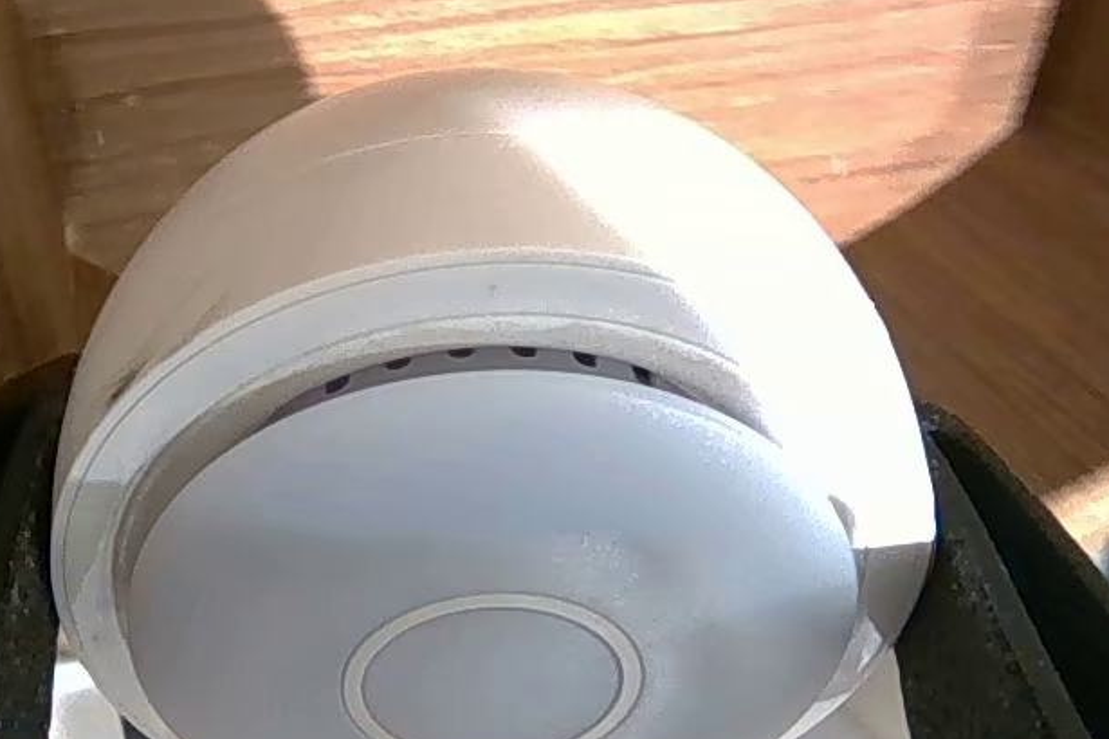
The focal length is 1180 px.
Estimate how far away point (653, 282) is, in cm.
9.4
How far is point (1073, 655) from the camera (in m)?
0.094
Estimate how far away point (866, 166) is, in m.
0.298
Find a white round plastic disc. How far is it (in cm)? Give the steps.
Pixel: (494, 593)
Edge pixels: (129, 635), (856, 568)
Size in pixels = sqrt((856 - 129)^2 + (635 - 568)^2) = 730 px
Real size ≈ 6.6 cm
Distance from the camera = focal length * real size / size in pixels = 1180 * 6.6 / 730 = 10.7 cm
